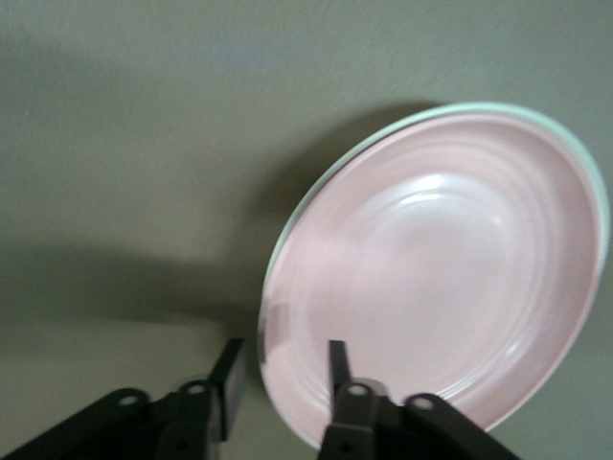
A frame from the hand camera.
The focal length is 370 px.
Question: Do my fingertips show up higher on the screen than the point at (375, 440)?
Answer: Yes.

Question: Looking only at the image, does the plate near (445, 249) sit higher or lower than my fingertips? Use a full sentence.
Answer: The plate near (445, 249) is higher in the image.

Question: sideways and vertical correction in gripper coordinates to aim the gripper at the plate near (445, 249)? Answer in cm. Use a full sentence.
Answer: Aligning the claw with the plate near (445, 249) in the tool frame takes 8 cm right and 5 cm up.

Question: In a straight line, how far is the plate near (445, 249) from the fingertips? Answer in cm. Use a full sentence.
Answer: Right now, the plate near (445, 249) is 10 cm from the gripper tips.

